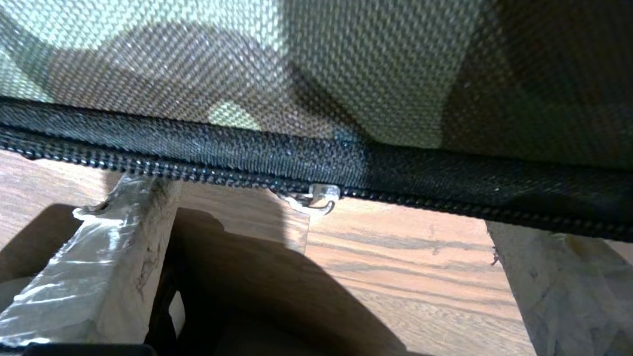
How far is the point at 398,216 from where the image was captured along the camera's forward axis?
1.016 feet

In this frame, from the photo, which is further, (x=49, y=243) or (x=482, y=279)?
(x=49, y=243)

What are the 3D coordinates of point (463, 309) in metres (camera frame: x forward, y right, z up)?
(0.360, 0.134, -0.121)

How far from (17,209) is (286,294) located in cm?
30.1

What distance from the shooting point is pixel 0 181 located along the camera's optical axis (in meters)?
0.37

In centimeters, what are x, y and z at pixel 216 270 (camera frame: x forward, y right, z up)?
(38.9, -10.3, -9.5)

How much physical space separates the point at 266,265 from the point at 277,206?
0.256ft

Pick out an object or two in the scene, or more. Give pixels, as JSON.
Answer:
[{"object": "small metal zipper slider", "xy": [317, 195]}]

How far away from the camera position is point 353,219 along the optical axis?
0.32 meters

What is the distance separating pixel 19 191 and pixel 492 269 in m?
0.45

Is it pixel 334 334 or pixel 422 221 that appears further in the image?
pixel 334 334

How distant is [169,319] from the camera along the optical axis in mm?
321

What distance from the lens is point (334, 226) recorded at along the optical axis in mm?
325

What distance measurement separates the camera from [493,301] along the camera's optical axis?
1.138 feet

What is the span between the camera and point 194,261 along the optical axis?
0.39 metres

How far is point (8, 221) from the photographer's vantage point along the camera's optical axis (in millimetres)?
408
